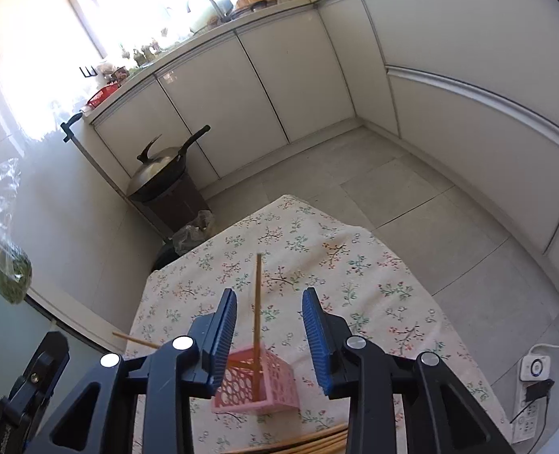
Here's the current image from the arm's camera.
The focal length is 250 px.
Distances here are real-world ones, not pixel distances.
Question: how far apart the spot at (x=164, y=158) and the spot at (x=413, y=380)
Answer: ~1032 mm

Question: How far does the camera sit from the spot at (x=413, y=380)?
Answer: ~61 mm

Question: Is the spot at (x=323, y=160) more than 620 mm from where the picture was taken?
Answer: yes

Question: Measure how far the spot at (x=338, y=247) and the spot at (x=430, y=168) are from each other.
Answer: ~705 mm

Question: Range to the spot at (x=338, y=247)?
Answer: ~442 mm

